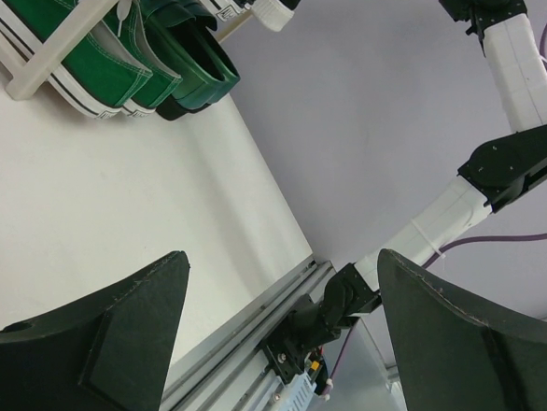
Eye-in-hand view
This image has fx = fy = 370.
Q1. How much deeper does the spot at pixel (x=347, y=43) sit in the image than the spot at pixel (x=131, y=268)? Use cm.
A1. About 39.9 cm.

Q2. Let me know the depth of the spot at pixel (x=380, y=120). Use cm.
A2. Around 77.5 cm.

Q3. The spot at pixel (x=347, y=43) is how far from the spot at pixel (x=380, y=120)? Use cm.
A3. roughly 17.9 cm

